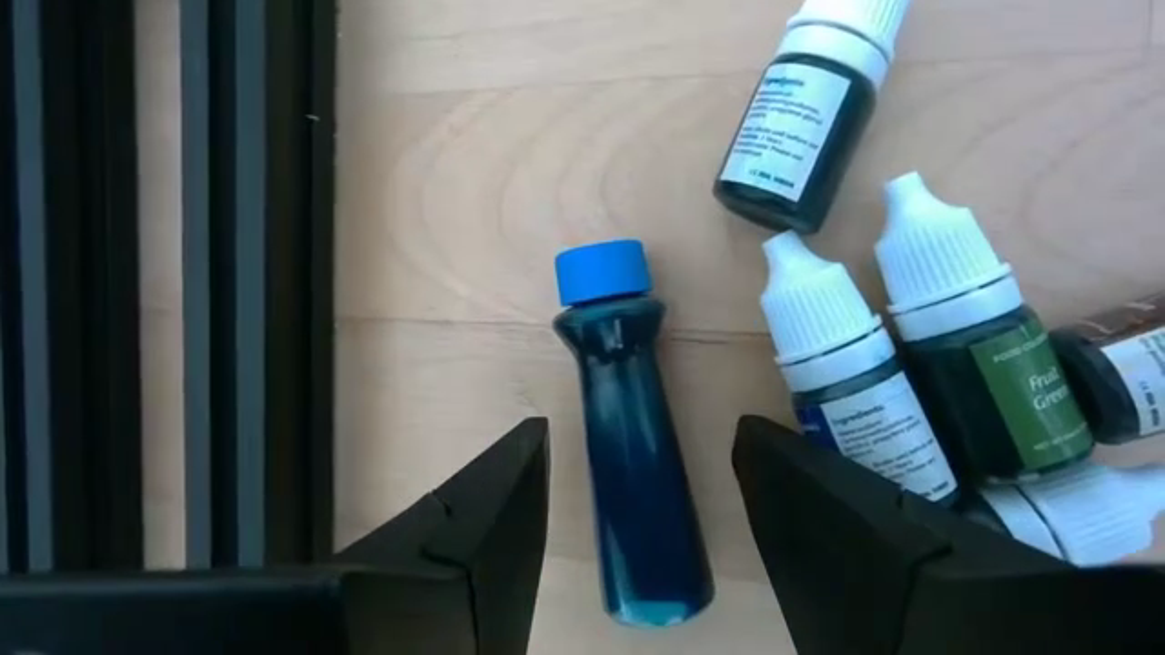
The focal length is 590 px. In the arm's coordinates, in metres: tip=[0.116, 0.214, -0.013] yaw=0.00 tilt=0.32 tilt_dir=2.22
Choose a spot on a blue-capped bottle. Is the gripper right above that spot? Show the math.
Blue-capped bottle: at (627, 437)
Going straight down, the gripper lands at: (641, 436)
Error right in the image ≈ -0.001 m
Error up in the image ≈ 0.002 m
Image right, in the arm's axes = (cos(yaw), sin(yaw)) = (cos(0.00), sin(0.00)) = (1.000, 0.000)
Image up, in the arm's axes = (-sin(yaw), cos(yaw)) = (0.000, 1.000)
Move = error right · image right + error up · image up = -0.001 · (1.000, 0.000) + 0.002 · (0.000, 1.000) = (-0.001, 0.002) m
Goal = tip + move = (0.116, 0.214) + (-0.001, 0.002) = (0.115, 0.216) m
Length of the move = √((-0.001)² + 0.002²) = 0.002 m
Lined up (within 0.02 m)? 0.002 < 0.02, so yes
